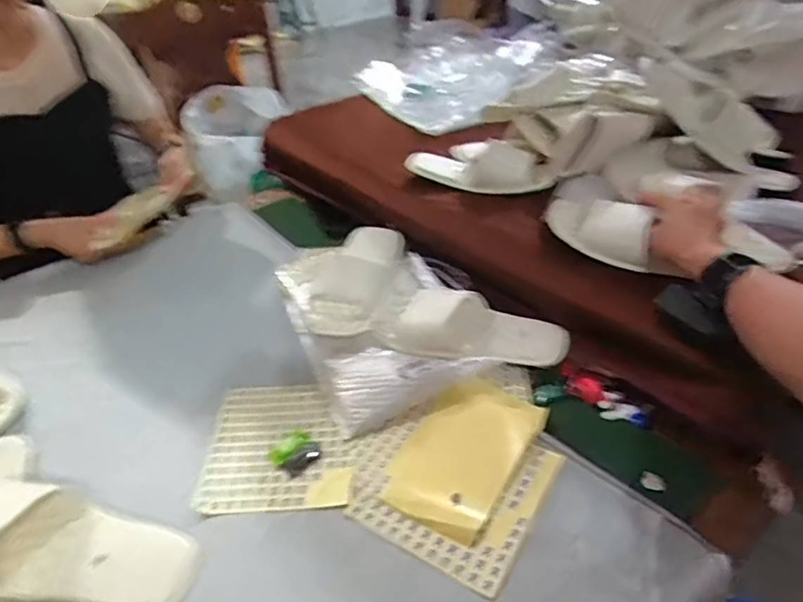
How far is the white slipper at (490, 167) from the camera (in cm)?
88.3
